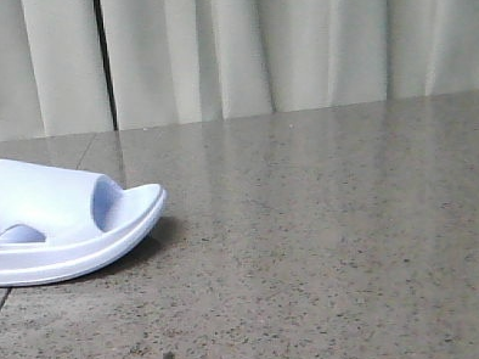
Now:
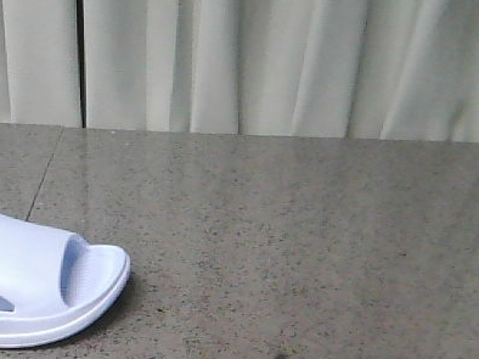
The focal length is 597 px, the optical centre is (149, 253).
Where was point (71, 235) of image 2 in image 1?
[100, 176]
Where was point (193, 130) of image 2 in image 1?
[226, 116]
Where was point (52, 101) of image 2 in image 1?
[82, 108]
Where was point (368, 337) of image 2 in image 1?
[445, 231]
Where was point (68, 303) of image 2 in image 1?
[103, 229]
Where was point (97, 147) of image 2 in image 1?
[130, 140]
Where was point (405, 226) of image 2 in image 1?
[468, 148]
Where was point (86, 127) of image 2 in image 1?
[118, 129]
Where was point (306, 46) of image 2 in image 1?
[330, 10]
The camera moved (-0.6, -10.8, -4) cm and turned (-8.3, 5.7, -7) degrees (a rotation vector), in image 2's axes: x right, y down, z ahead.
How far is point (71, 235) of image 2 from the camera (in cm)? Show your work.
In image 1: (100, 176)
Lens distortion: small
With the camera's turn undone = (100, 176) rotated by (8.3, -5.7, 7) degrees = (53, 75)
Disparity in y = 75 − 235 = -160 px
Pixels from centre = 75 − 253 = -178 px
Depth = (focal length × move down − pixels from centre × move ahead) / disparity = (597 × (-10.8) − (-178) × (-4)) / (-160) = (-6447.6 − 712) / (-160) = -7159.6 / (-160) = 44.7 cm
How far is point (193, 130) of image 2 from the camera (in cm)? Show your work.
In image 1: (226, 116)
Lens distortion: small
With the camera's turn undone = (226, 116) rotated by (8.3, -5.7, 7) degrees = (190, 30)
Disparity in y = 30 − 130 = -100 px
Pixels from centre = 30 − 253 = -223 px
Depth = (focal length × move down − pixels from centre × move ahead) / disparity = (597 × (-10.8) − (-223) × (-4)) / (-100) = (-6447.6 − 892) / (-100) = -7339.6 / (-100) = 73.4 cm
